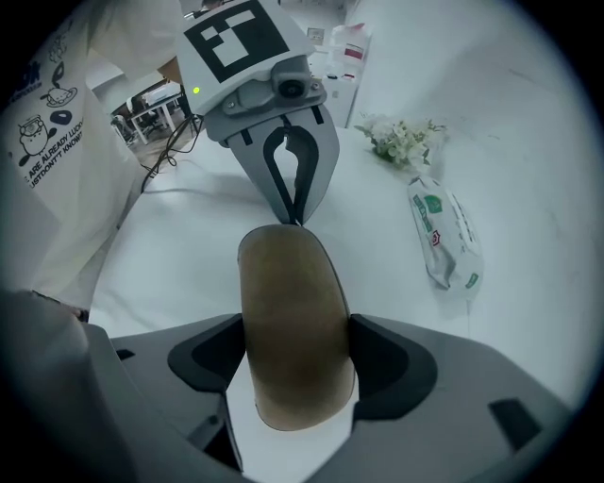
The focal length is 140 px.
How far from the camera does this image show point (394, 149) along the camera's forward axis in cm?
22.3

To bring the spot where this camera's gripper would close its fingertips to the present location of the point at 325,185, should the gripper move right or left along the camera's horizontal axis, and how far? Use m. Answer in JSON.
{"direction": "right", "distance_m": 0.031}

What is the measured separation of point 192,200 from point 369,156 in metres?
0.36

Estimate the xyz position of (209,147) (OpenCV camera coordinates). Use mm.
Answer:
(-216, -233, 270)

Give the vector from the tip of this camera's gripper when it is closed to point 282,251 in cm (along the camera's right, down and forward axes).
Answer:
(-0.6, -4.8, 0.6)

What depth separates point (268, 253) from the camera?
0.372 ft

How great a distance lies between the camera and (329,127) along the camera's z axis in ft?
0.34

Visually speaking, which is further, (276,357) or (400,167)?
(400,167)

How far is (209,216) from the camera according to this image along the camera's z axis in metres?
0.18

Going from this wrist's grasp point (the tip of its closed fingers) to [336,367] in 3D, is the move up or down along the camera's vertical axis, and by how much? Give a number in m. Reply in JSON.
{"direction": "down", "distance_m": 0.034}

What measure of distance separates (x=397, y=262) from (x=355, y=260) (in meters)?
0.06

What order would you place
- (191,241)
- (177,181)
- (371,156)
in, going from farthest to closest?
(371,156)
(177,181)
(191,241)

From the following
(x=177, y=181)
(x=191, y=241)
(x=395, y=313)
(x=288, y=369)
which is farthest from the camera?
(x=177, y=181)

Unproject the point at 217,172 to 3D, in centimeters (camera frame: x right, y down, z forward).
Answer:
(-15.1, -13.5, 22.7)

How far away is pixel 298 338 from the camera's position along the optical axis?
0.275ft

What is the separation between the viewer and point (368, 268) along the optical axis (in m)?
0.16

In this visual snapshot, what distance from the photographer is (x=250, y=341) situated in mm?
89

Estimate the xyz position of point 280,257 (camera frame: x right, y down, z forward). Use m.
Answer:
(-0.014, 0.009, 0.110)

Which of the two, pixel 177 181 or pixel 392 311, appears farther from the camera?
pixel 177 181

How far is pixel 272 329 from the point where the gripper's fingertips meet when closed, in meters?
0.02

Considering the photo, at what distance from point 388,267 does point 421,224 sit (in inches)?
3.74

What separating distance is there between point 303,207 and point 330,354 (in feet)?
0.41

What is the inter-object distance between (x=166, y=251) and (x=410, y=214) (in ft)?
1.24

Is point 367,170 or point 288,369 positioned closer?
point 288,369

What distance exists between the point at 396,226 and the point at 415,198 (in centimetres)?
6.6

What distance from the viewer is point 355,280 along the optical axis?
15.6 centimetres

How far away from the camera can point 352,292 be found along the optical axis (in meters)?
0.15
